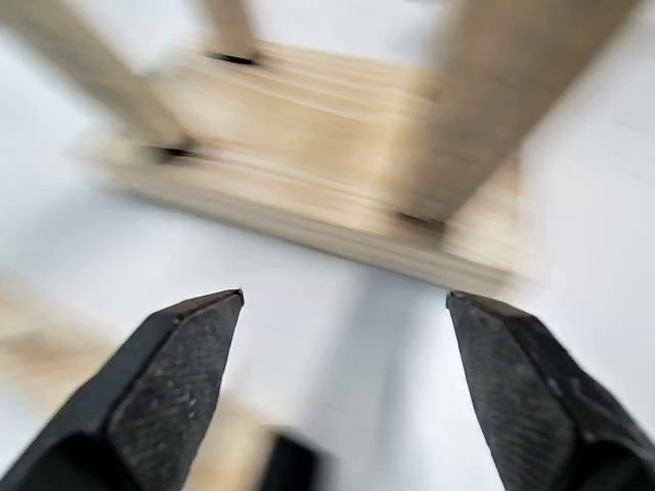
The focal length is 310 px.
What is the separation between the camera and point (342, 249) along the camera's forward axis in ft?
0.540

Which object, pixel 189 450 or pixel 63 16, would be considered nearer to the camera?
pixel 189 450

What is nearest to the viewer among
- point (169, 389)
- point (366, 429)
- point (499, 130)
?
point (169, 389)

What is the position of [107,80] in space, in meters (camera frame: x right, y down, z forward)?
(-0.098, -0.081, 0.132)

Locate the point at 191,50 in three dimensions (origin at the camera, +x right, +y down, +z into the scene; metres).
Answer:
(-0.107, -0.161, 0.228)

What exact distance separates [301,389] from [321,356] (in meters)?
0.017

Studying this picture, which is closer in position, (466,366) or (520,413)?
(520,413)

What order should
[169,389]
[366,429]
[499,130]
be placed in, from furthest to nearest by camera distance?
[366,429] → [499,130] → [169,389]

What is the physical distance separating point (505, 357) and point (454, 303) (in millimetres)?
29

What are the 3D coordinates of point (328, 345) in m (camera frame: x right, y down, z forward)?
(-0.004, 0.036, 0.148)

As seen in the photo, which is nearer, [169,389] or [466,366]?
[169,389]

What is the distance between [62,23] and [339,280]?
14.9cm

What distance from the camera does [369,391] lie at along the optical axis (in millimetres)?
138

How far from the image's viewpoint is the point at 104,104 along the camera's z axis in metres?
0.143

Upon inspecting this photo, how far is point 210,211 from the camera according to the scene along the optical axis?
0.180 meters

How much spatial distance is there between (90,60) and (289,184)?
0.302 feet

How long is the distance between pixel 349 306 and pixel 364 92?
0.140 metres

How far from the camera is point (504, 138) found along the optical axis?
0.086 meters

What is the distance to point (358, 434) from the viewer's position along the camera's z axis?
0.130 metres

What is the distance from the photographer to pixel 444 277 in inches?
6.11

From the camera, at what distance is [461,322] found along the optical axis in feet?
0.294

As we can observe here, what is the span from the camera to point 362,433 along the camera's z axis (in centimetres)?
13.0

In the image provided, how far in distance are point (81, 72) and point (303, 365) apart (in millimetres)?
156
